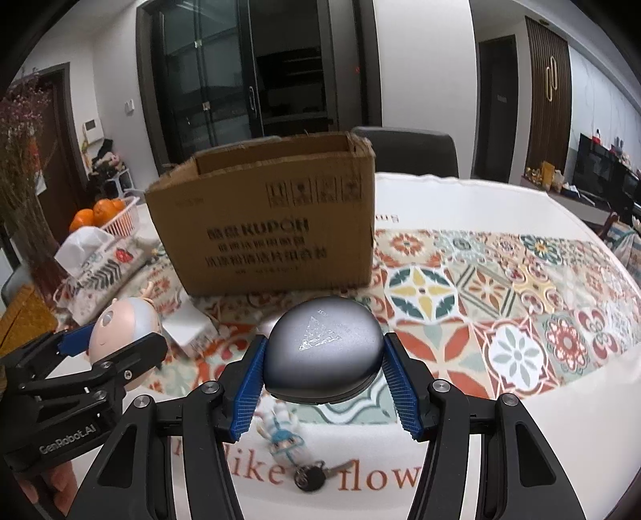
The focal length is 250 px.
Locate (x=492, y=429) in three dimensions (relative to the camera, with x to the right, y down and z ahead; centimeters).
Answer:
(5.7, 5.2, 5.7)

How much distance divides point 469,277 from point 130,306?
34.3cm

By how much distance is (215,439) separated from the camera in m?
0.053

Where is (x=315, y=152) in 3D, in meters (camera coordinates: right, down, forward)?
(-0.011, -0.163, 0.299)

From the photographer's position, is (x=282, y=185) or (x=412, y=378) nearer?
(x=412, y=378)

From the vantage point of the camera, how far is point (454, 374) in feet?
0.601

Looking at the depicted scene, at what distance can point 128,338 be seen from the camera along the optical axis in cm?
10.7

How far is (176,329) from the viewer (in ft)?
0.720

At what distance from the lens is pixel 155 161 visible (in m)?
1.335

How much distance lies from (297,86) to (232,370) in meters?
3.496

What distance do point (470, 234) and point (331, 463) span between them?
37.6 cm

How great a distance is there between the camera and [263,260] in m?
0.247

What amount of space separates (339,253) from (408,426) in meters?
0.190

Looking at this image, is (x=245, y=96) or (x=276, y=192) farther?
(x=245, y=96)

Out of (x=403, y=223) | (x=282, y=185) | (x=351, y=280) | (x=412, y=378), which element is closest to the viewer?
(x=412, y=378)

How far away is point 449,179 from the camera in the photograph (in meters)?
0.562

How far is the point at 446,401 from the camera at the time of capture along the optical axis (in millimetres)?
65

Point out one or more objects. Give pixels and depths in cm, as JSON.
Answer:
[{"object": "dark grey earbud case", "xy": [322, 356], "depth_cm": 9.4}, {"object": "dark chair", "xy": [408, 152], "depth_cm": 69.3}, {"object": "tiled-pattern cloth", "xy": [500, 287], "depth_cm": 25.4}, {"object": "white charger", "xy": [188, 330], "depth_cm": 21.8}, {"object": "small figure keychain", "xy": [287, 436], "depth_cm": 13.9}]
